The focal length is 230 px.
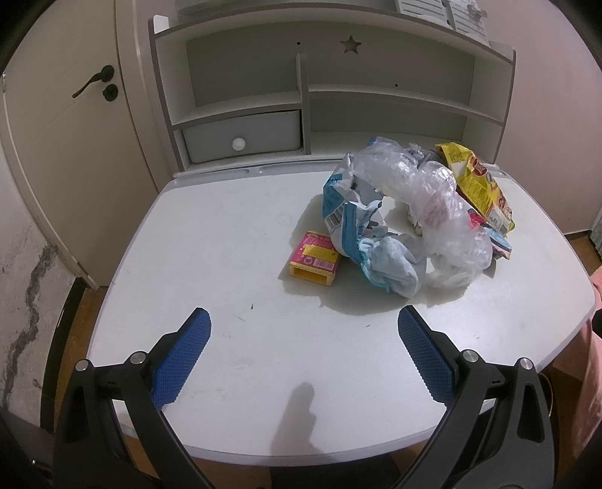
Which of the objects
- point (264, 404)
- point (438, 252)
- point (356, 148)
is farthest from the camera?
point (356, 148)

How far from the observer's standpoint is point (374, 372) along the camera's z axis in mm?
152

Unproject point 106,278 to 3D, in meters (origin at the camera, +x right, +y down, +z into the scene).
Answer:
(-1.015, 0.182, 0.873)

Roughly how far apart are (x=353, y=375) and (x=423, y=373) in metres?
0.091

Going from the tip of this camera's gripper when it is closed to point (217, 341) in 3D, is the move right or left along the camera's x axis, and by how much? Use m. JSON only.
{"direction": "left", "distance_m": 0.071}

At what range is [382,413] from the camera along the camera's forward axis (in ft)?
0.419

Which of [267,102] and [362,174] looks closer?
[362,174]

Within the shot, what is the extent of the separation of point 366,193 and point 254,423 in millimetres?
211

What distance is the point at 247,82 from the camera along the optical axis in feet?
1.346

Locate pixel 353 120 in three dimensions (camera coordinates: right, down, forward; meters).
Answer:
(0.125, -0.298, 0.492)

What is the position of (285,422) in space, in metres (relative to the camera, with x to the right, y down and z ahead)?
(-0.011, 0.128, 0.128)

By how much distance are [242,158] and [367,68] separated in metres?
0.350

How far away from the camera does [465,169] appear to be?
0.713 feet

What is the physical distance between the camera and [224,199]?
321 millimetres

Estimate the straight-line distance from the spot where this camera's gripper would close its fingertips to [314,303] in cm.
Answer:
7.2

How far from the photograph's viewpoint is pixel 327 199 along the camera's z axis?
23.4cm

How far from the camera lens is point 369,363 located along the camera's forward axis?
15.8 cm

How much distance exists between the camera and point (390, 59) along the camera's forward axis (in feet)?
1.229

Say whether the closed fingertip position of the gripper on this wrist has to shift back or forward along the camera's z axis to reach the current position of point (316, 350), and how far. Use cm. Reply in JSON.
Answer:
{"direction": "forward", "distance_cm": 3.8}

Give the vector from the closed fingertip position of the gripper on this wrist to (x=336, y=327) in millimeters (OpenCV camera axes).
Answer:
(29, 35, 52)

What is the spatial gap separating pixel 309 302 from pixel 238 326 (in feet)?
0.218

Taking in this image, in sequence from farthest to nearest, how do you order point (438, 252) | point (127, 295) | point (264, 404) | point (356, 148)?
point (356, 148), point (127, 295), point (438, 252), point (264, 404)

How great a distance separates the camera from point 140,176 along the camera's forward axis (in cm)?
56.0

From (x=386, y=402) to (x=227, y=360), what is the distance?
12.9 centimetres

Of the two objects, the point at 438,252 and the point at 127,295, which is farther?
the point at 127,295

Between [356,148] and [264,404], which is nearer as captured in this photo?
[264,404]

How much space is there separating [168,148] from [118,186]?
246 millimetres
